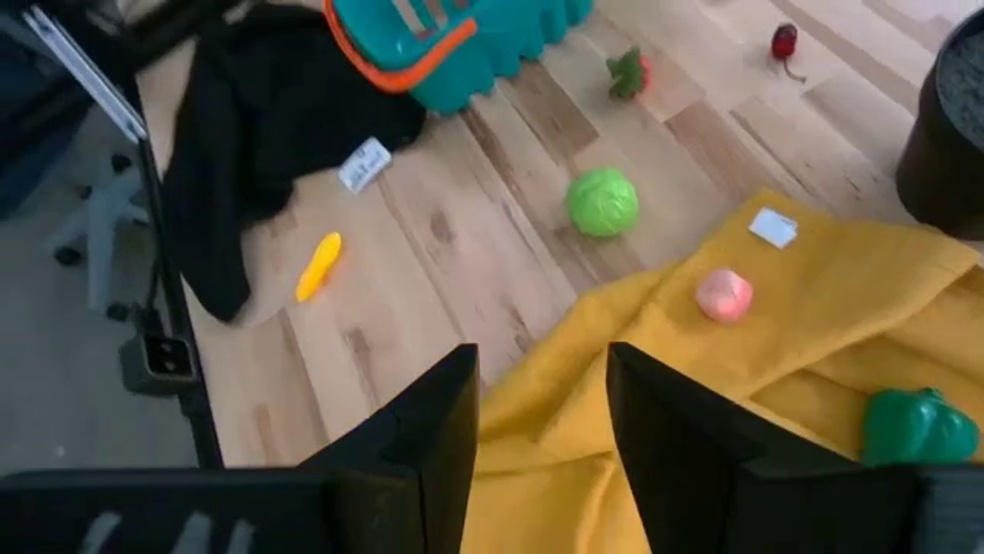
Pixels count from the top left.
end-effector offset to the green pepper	20.3 cm right, 10.7 cm down and 11.4 cm forward.
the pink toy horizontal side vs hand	Right.
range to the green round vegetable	34.9 cm.
